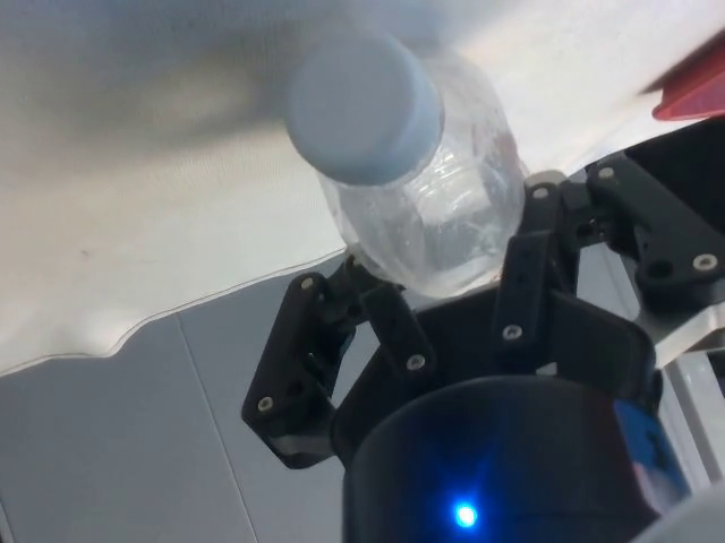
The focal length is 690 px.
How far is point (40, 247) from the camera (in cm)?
27.3
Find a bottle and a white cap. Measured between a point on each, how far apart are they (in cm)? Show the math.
Bottle: pixel (403, 132), depth ≈ 13.6 cm
White cap: pixel (364, 118), depth ≈ 13.6 cm
Gap in the image plane ≈ 0.8 cm
Depth gap = 13.6 − 13.6 = 0.0 cm
Total distance = √(gap in the image plane² + depth gap²) = √(0.8² + 0.0²) = 0.8 cm
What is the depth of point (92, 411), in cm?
127.8
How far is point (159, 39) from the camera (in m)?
0.150
